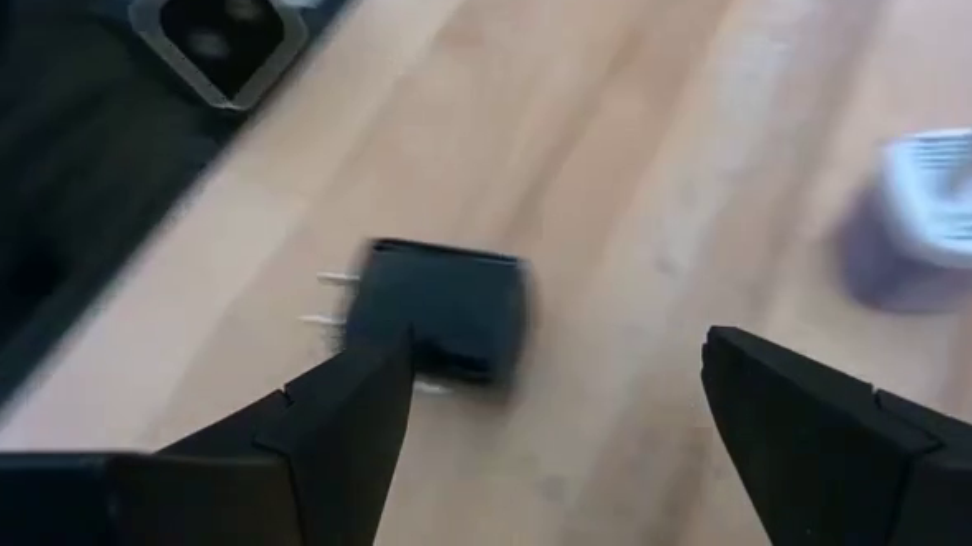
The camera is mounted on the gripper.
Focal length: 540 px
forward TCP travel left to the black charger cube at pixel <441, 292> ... 1.0 centimetres
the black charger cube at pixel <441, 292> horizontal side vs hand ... left
